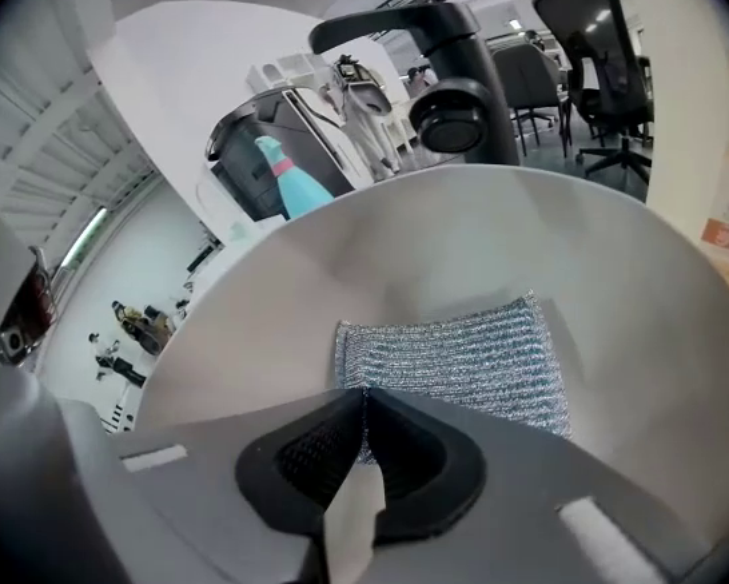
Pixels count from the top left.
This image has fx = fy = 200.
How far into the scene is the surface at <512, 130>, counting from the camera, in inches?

3.7 inches

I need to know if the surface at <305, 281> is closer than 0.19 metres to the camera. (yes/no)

yes

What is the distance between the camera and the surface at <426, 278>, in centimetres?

14.3 centimetres

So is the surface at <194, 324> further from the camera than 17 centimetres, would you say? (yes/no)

no

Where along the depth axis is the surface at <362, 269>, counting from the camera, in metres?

0.142 metres

